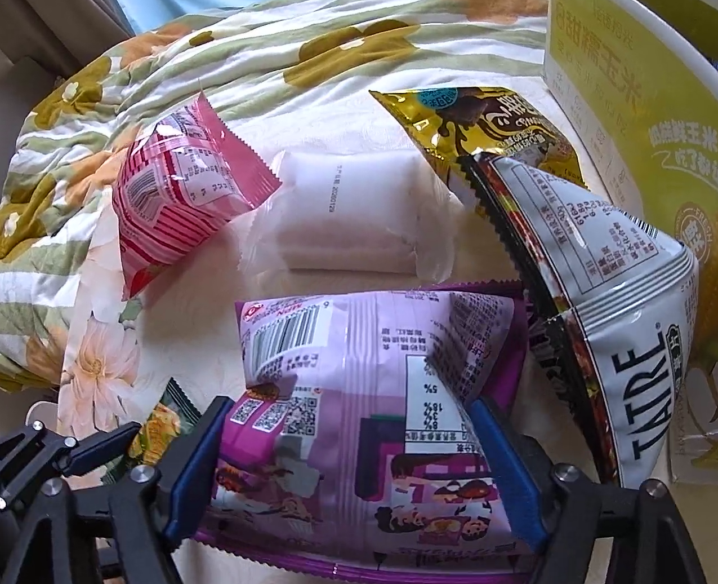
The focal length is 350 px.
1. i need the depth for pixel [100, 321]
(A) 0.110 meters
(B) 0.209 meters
(B)
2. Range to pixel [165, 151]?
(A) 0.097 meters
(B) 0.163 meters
(B)
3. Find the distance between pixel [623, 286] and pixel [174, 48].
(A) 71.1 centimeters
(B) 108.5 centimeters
(B)
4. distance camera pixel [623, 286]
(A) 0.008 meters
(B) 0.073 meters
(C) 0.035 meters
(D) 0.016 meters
(B)
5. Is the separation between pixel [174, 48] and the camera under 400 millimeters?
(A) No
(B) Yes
(A)
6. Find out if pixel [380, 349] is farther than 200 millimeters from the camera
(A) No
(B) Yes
(A)
